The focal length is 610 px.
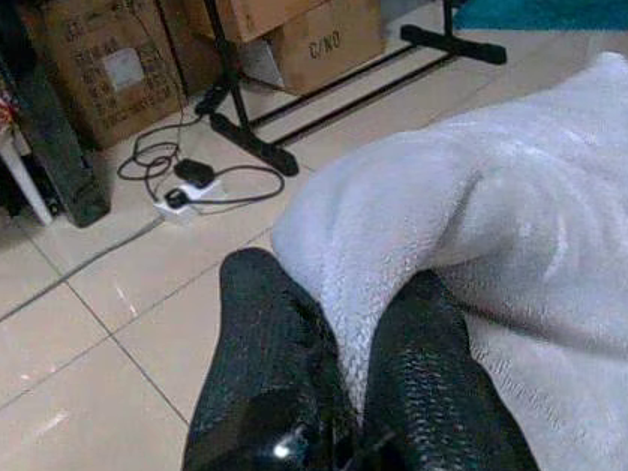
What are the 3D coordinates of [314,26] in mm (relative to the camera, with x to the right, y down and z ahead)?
(1, -502, 1445)

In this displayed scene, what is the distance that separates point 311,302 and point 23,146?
1.351 m

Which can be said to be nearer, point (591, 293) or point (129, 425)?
point (591, 293)

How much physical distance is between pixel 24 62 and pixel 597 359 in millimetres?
1211

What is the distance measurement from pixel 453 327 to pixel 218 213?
3.810 feet

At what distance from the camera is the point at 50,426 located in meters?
0.893

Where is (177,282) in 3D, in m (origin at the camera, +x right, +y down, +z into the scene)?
(-0.243, 0.084, 1.077)

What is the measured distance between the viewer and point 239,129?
139.4cm

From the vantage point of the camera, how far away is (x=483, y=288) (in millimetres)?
104

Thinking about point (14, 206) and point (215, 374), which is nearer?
point (215, 374)

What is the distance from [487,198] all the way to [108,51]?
1495 millimetres

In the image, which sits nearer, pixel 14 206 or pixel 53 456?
pixel 53 456

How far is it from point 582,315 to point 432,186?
2.00 inches

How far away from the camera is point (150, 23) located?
1.460 metres

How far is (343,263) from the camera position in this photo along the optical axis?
73 mm

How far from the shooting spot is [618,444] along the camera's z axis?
4.07 inches

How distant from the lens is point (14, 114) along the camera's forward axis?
3.781 ft

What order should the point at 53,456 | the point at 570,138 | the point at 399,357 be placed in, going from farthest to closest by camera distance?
the point at 53,456
the point at 570,138
the point at 399,357

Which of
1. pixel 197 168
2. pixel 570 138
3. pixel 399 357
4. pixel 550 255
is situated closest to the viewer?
pixel 399 357

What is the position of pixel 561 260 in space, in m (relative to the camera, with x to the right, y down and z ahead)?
(0.043, 0.004, 0.108)

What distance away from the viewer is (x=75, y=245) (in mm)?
1230

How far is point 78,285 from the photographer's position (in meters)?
1.125
